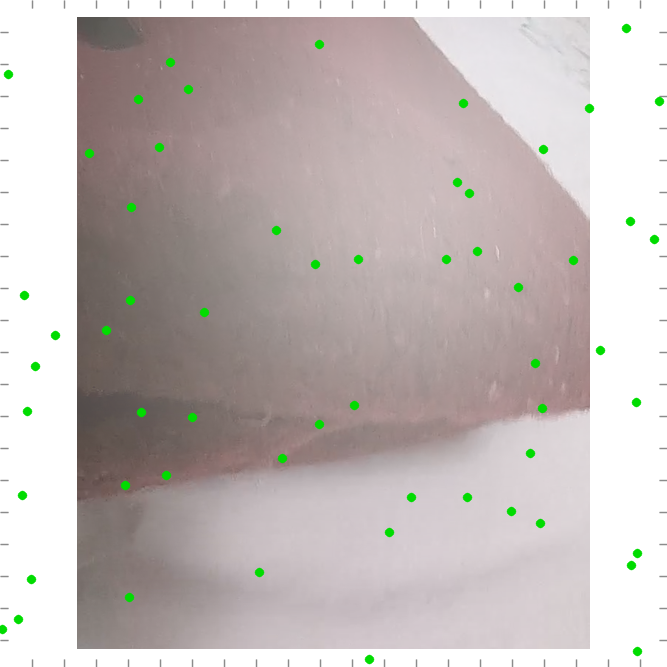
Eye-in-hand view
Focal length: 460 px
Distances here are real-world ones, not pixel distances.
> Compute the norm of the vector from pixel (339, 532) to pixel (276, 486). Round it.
2 cm
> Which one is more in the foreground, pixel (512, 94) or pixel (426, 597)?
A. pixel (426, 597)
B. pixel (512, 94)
A. pixel (426, 597)
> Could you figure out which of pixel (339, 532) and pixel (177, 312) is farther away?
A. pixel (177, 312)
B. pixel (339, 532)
B. pixel (339, 532)
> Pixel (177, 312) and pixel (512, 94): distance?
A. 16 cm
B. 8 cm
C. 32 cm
C. 32 cm
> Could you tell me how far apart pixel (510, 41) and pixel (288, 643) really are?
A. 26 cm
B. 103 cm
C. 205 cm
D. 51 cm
D. 51 cm
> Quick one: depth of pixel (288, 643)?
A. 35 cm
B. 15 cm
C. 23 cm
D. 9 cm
D. 9 cm
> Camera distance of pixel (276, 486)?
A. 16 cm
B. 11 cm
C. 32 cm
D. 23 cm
B. 11 cm
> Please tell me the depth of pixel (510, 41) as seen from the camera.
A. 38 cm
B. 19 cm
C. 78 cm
A. 38 cm
